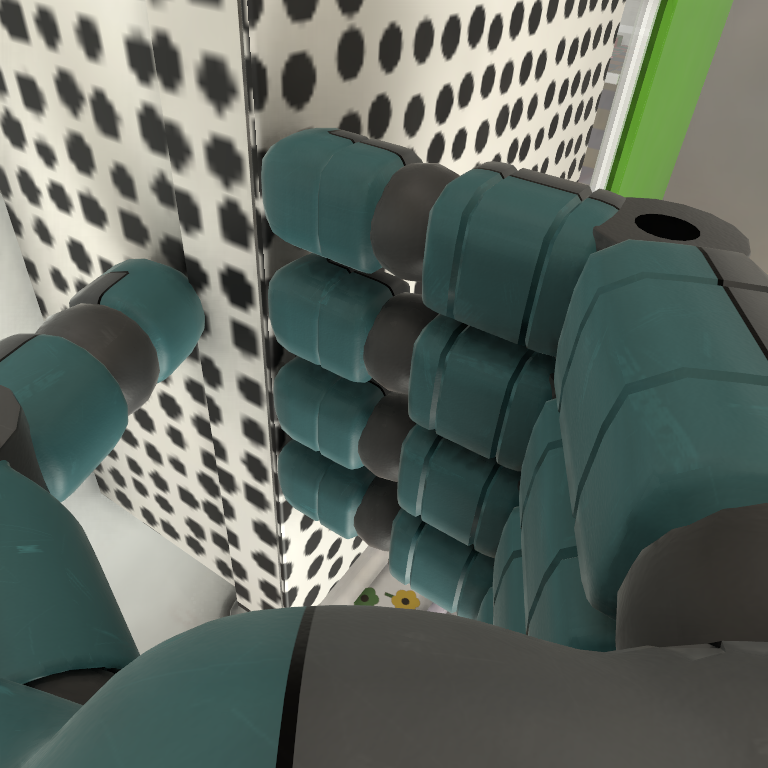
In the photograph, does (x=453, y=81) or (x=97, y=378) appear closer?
(x=97, y=378)

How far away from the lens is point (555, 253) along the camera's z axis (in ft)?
0.313

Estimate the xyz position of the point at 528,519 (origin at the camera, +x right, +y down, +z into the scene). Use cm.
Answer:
(2.4, 2.3, 10.3)

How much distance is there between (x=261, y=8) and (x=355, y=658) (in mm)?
118

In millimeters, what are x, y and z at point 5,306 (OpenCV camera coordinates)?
(-135, -28, 220)

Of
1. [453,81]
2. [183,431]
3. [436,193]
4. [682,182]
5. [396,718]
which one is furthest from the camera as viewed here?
[682,182]

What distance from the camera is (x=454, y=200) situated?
0.103 meters

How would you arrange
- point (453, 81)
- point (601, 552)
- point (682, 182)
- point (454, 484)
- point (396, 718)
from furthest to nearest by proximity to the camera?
point (682, 182) > point (453, 81) > point (454, 484) > point (601, 552) > point (396, 718)

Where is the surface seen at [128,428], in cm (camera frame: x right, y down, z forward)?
(-10.0, 1.7, 24.2)

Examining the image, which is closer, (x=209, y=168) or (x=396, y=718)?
(x=396, y=718)

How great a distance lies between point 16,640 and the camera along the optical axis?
77 millimetres

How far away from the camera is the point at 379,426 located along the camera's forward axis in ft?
0.481

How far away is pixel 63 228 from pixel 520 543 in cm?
16.7

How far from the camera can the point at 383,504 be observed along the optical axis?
0.163m

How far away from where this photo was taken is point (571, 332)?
9.0 centimetres

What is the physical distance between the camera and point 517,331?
4.18 inches

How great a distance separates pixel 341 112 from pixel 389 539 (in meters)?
0.108

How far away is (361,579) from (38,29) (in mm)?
392

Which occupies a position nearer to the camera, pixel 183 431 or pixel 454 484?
pixel 454 484

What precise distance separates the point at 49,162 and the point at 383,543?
0.145 metres

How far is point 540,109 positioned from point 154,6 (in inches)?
6.95

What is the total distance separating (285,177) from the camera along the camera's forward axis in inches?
4.73

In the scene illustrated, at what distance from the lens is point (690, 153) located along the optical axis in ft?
2.673
